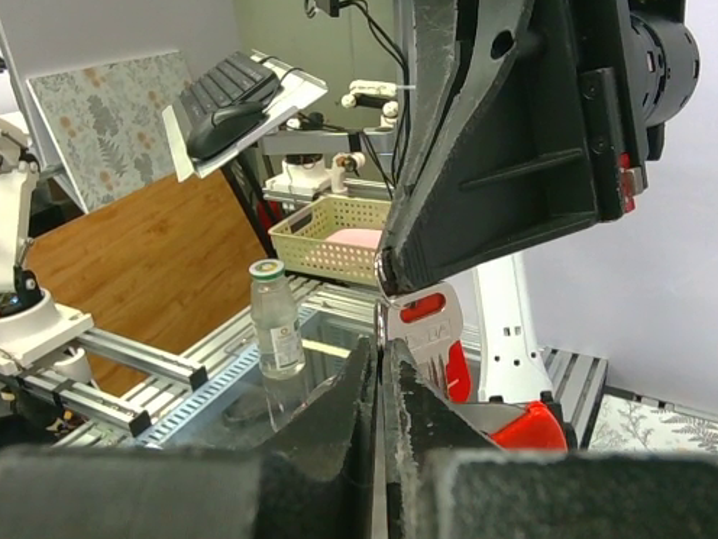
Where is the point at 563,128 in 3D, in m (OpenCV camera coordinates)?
(0.066, -0.045, 0.180)

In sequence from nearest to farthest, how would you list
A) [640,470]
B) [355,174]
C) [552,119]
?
[640,470]
[552,119]
[355,174]

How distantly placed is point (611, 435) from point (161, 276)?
1793 millimetres

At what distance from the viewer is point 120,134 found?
7.231ft

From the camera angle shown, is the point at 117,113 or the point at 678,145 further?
the point at 117,113

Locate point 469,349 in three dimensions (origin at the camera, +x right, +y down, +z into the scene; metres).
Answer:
(0.165, 0.119, 0.835)

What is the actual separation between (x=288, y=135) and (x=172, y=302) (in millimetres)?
1483

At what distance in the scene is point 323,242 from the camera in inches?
41.47

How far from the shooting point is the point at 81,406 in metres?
0.784

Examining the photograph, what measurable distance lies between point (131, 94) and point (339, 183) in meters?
1.232

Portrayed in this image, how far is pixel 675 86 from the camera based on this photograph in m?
0.227

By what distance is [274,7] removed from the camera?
2532 mm

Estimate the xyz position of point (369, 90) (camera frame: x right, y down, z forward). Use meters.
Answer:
(0.038, -0.605, 1.927)

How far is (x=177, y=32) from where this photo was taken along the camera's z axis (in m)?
2.375

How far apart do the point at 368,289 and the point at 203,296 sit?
4.598 ft

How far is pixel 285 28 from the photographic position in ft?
8.352

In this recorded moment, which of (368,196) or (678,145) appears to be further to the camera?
(368,196)

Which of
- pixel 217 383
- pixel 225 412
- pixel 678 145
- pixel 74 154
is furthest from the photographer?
pixel 74 154

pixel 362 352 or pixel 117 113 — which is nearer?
pixel 362 352

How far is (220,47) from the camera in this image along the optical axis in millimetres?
2584

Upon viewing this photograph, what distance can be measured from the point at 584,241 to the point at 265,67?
488 mm

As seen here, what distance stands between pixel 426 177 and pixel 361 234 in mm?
1009

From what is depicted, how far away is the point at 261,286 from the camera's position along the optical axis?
75.2cm
